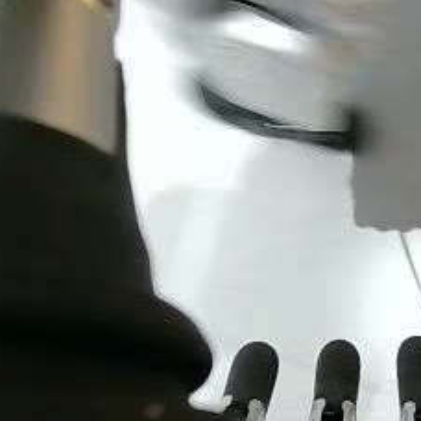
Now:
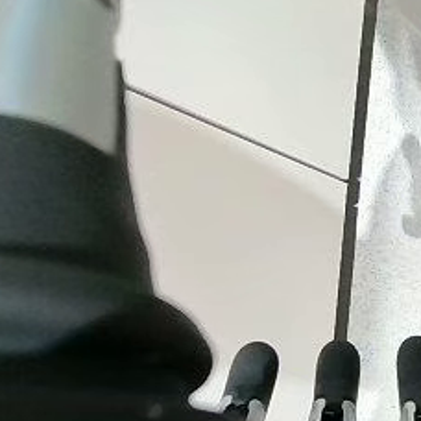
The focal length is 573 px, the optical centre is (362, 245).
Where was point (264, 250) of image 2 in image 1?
out of view
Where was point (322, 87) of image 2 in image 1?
out of view
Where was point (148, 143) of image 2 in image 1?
out of view
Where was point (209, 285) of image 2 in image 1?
out of view
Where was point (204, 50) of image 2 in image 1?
out of view
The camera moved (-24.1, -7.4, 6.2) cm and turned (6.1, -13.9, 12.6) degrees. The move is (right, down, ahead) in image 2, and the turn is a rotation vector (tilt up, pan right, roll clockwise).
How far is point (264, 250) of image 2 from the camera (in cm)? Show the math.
Match in image 1: out of view, so can't triangulate
Depth ≈ 43.7 cm
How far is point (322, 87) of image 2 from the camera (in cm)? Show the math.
Match in image 1: out of view, so can't triangulate
Depth ≈ 50.4 cm
